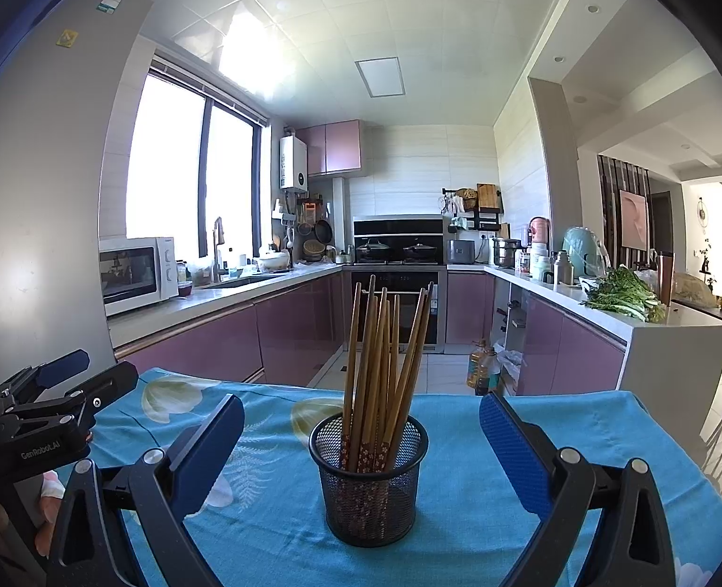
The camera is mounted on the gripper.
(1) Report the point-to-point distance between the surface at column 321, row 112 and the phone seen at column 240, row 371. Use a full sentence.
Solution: I can't spot any phone.
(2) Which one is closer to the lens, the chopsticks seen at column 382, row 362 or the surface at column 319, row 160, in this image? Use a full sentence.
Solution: The nearer to the camera, of the chopsticks seen at column 382, row 362 and the surface at column 319, row 160, is the chopsticks seen at column 382, row 362.
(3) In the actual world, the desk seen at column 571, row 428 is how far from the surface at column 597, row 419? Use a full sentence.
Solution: The surface at column 597, row 419 lies at a distance from the desk seen at column 571, row 428 of about 0.05 m.
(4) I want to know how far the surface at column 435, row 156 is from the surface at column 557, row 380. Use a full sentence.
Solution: The actual distance between the surface at column 435, row 156 and the surface at column 557, row 380 is close to 2.55 m.
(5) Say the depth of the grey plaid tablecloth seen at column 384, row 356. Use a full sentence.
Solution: I can't answer that: there isn't a grey plaid tablecloth in the photo.
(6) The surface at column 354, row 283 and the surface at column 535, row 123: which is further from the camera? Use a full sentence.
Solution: Between the surface at column 354, row 283 and the surface at column 535, row 123, the more distant from the lens is the surface at column 354, row 283.
